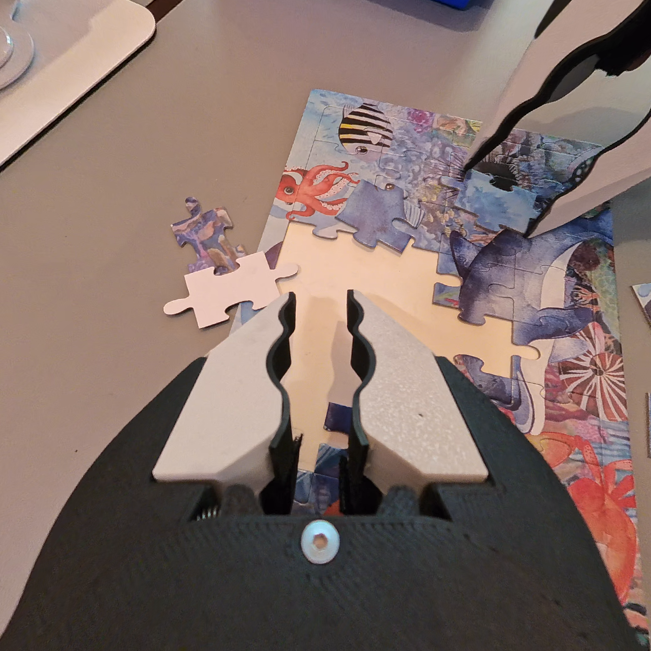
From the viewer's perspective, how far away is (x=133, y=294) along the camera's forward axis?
0.566 ft

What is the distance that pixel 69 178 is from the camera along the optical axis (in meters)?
0.195

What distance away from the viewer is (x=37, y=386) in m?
0.154

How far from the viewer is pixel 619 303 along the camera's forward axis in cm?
18.7

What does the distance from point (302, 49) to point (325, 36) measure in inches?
0.95

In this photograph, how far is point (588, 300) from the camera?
0.611 ft

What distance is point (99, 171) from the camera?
0.198m

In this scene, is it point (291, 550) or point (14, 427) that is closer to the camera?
point (291, 550)

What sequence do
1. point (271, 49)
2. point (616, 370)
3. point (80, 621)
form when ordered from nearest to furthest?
point (80, 621)
point (616, 370)
point (271, 49)

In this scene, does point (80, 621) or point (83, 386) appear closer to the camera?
point (80, 621)

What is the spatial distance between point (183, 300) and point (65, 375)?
69 millimetres

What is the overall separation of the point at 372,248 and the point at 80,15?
294 millimetres

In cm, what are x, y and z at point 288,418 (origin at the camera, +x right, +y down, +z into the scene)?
(-0.9, 2.3, 7.5)

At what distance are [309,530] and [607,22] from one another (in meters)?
0.227

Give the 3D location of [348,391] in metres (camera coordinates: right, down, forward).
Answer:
(0.012, 0.035, 0.162)

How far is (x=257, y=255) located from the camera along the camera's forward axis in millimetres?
182

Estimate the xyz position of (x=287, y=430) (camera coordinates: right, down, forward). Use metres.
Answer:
(-0.010, 0.026, 0.075)

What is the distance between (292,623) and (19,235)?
0.242 meters

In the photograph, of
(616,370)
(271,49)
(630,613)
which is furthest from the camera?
(271,49)

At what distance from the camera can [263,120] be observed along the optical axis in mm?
219

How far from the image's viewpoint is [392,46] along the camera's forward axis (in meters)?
0.251

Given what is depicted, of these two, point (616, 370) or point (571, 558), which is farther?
point (616, 370)

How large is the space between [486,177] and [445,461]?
21.2 centimetres
